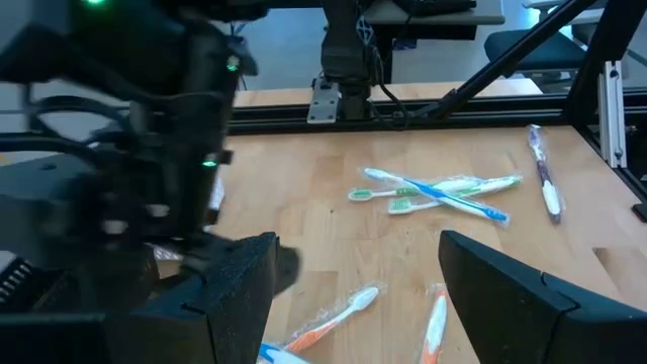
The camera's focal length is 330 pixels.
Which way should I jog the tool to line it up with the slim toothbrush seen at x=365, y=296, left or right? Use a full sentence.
Horizontally, the slim toothbrush seen at x=365, y=296 is offset from the gripper to the right.

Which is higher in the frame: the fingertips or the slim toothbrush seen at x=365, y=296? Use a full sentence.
The fingertips are higher in the frame.

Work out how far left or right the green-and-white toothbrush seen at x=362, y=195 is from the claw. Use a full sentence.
To line the gripper up with the green-and-white toothbrush seen at x=362, y=195, it needs to move 3.8 centimeters to the right.

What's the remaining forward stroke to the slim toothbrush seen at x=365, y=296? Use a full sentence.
Counting only the direction the gripper points, the slim toothbrush seen at x=365, y=296 is ahead of the jaw tips by 18.0 centimeters.

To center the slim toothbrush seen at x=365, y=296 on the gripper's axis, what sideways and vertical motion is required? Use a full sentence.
To center the slim toothbrush seen at x=365, y=296 on the tool axis, the gripper moves 2.9 centimeters to the right and 16.7 centimeters down.

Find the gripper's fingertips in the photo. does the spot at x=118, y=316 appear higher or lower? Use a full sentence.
The spot at x=118, y=316 is lower in the photo.

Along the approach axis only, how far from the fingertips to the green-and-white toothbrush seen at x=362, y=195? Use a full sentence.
The gripper's remaining advance to be level with the green-and-white toothbrush seen at x=362, y=195 is 32.4 centimeters.

